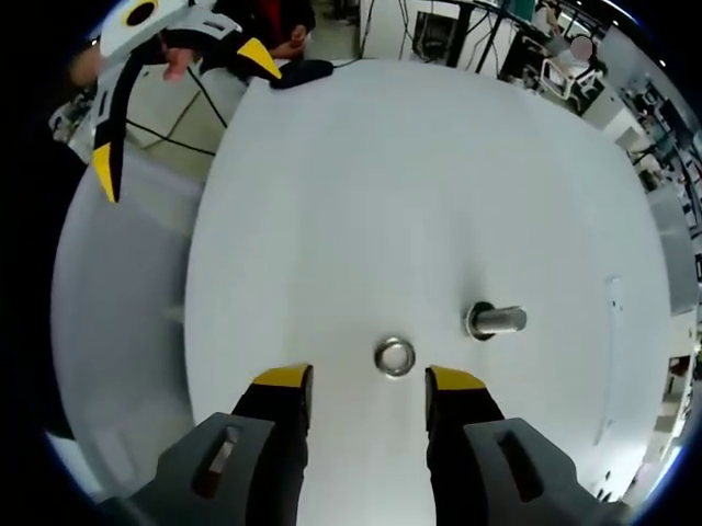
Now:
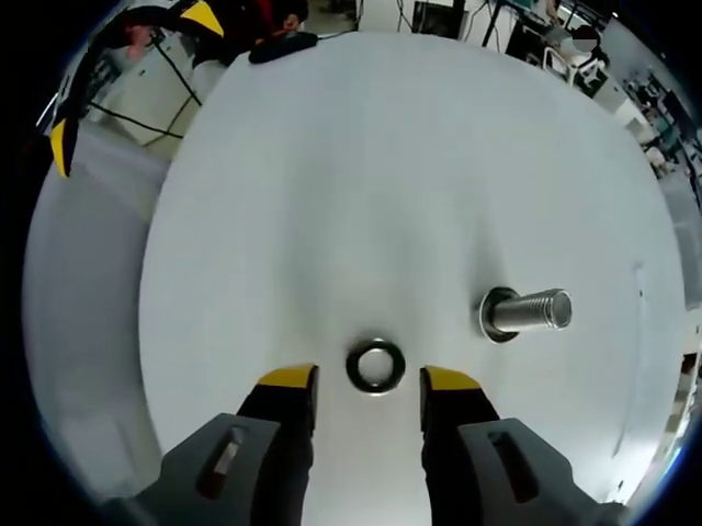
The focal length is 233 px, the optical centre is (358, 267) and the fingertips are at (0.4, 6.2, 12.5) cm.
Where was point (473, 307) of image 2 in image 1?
[462, 315]
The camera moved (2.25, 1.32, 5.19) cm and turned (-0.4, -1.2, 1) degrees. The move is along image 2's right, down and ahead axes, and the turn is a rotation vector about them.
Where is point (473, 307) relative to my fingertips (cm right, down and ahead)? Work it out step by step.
Match in image 1: (462, 315)
Lens distortion: small
Corrected for the turn = (462, 315) rotated by (0.4, 1.2, -1) degrees = (469, 312)
Parallax in y = 312 - 307 = 5 px, too small to triangulate
Depth by eye ≈ 13.5 cm
Right of the camera ≈ 7.3 cm
Down from the camera ≈ 2.5 cm
From the fingertips = (right, down, depth) - fingertips = (7.3, 2.5, 13.5) - (0.4, 6.2, 12.5) = (6.9, -3.7, 1.0) cm
Between the fingers? no
